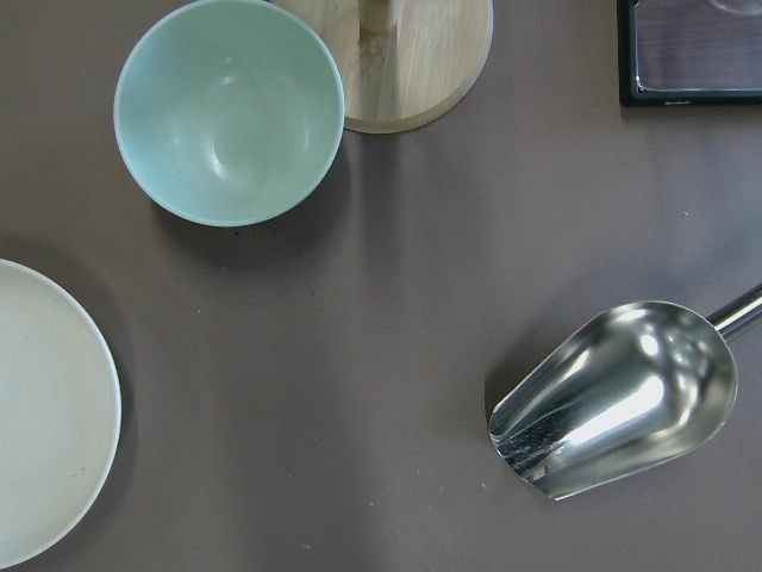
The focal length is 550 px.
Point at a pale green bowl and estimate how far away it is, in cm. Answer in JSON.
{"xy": [229, 101], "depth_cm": 36.3}
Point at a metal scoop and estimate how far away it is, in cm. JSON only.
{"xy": [636, 390], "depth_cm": 34.1}
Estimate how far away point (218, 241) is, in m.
0.373
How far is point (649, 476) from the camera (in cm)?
36.2
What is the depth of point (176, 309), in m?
0.372
